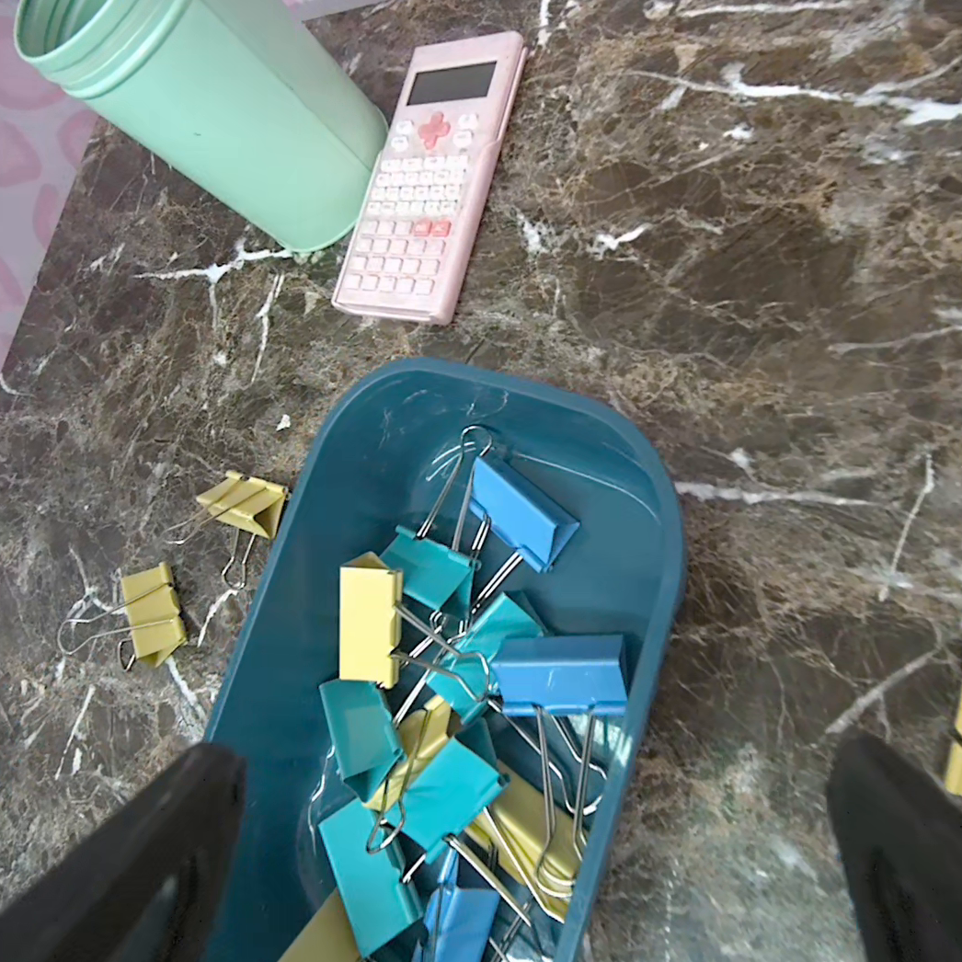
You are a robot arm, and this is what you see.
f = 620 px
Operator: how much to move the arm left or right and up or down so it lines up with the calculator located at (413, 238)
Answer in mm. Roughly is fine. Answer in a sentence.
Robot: For a straight-on approach to the calculator located at (413, 238), shift the end effector 65 mm left and 22 mm up.
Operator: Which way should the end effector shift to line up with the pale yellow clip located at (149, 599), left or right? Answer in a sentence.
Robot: The pale yellow clip located at (149, 599) lies to the gripper's left.
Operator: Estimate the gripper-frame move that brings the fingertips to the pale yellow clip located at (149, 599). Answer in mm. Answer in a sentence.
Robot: In gripper coordinates, the offset from the fingertips to the pale yellow clip located at (149, 599) is 226 mm left, 162 mm down and 223 mm forward.
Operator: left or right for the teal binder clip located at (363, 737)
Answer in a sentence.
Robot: In this image, the teal binder clip located at (363, 737) sits on the gripper's left.
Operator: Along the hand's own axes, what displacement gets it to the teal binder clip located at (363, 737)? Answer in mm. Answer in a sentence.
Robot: In gripper coordinates, the offset from the fingertips to the teal binder clip located at (363, 737) is 70 mm left, 141 mm down and 118 mm forward.
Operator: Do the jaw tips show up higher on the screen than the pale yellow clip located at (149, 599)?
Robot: No.
